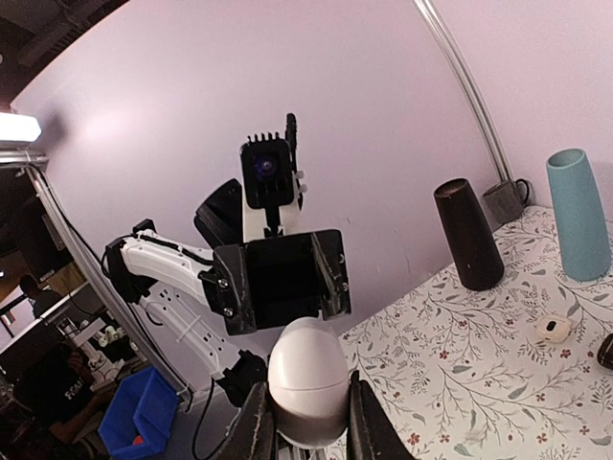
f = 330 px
The surface at 488,321 has a depth from the camera of 495 millimeters.
The distance from the camera to the surface at 211,241 is 333 millimeters.
Out of the surface at 331,364 and the surface at 340,134, closest to the camera is the surface at 331,364.
